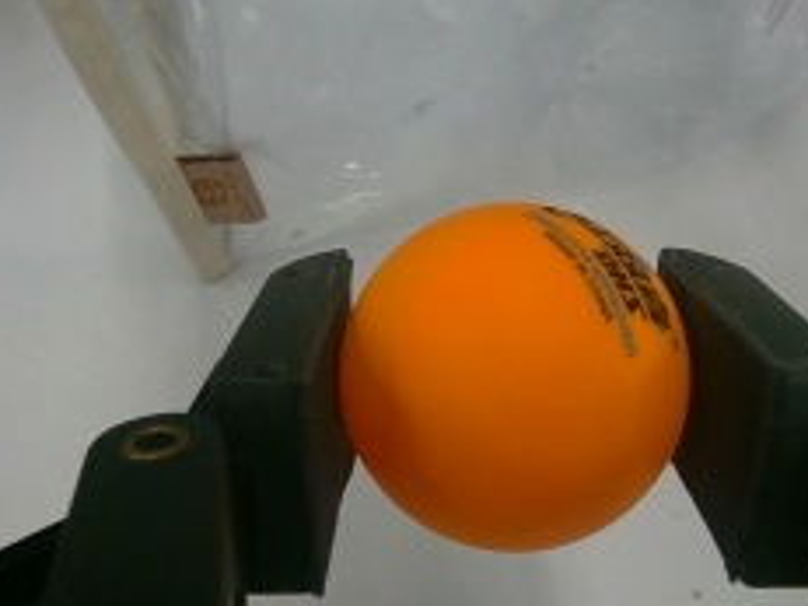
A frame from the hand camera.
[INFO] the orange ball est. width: 41 millimetres
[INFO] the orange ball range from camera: 82 millimetres
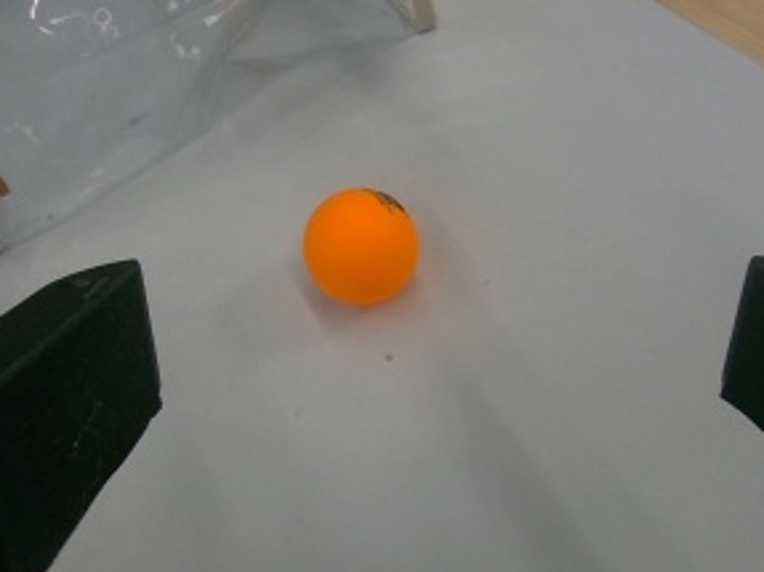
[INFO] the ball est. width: 38 millimetres
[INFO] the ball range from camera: 186 millimetres
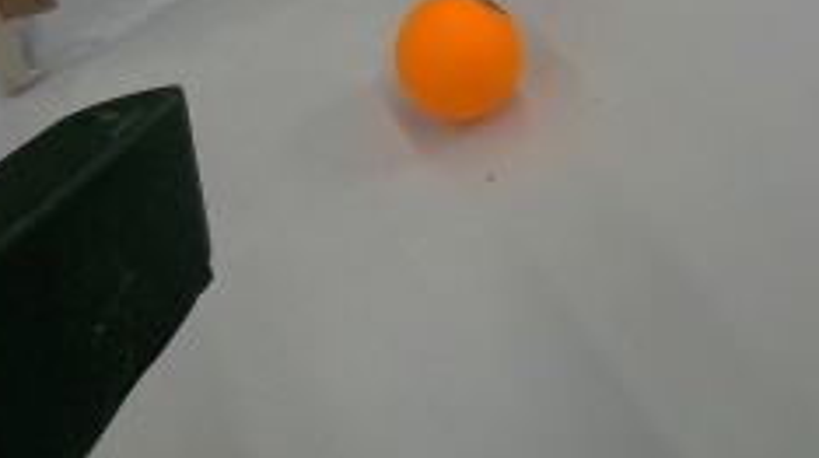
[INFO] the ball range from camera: 225 millimetres
